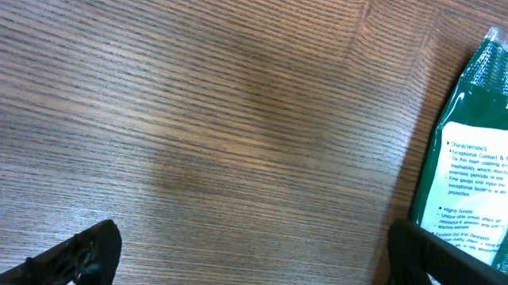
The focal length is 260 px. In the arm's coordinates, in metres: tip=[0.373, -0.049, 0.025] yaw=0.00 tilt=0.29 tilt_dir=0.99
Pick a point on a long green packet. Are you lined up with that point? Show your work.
Long green packet: at (461, 201)
Spot straight below the gripper: (240, 193)
Error right in the image ≈ 0.120 m
Error up in the image ≈ -0.007 m
Image right, in the arm's axes = (cos(yaw), sin(yaw)) = (cos(0.00), sin(0.00)) = (1.000, 0.000)
Image up, in the arm's axes = (-sin(yaw), cos(yaw)) = (0.000, 1.000)
Move = error right × image right + error up × image up = 0.120 × (1.000, 0.000) + (-0.007) × (0.000, 1.000) = (0.120, -0.007) m
Target = tip + move = (0.373, -0.049) + (0.120, -0.007) = (0.493, -0.056) m
Distance to move = √(0.120² + (-0.007)²) = 0.120 m
Lined up (within 0.02 m)? 0.120 ≥ 0.02, so no
